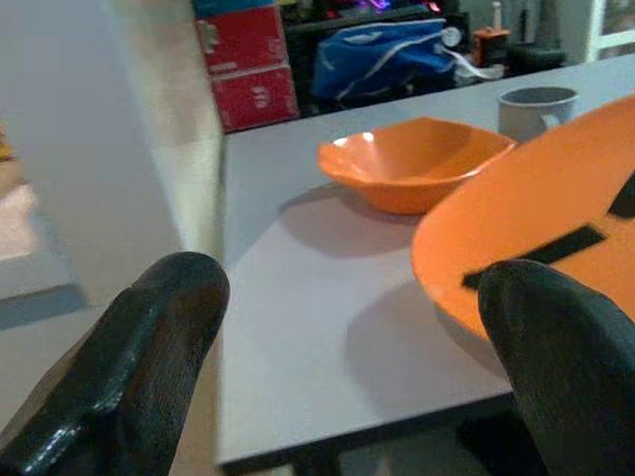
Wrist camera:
the plate at 581,222 or the point at 6,128 nearer to camera
Answer in a sentence.
Answer: Pretty sure it's the plate at 581,222.
the blue bag at 386,60 or the point at 427,250 nearer to camera
Answer in a sentence.
Answer: Pretty sure it's the point at 427,250.
the point at 330,147 or the point at 370,319 nearer to camera
Answer in a sentence.
Answer: Pretty sure it's the point at 370,319.
the point at 52,256 or the point at 8,133 nearer to camera
Answer in a sentence.
Answer: Pretty sure it's the point at 8,133.
Tell me the distance from the viewpoint to the point at 295,218. Roughly is fine. Tell me briefly.
Answer: Somewhere near 0.51 m.
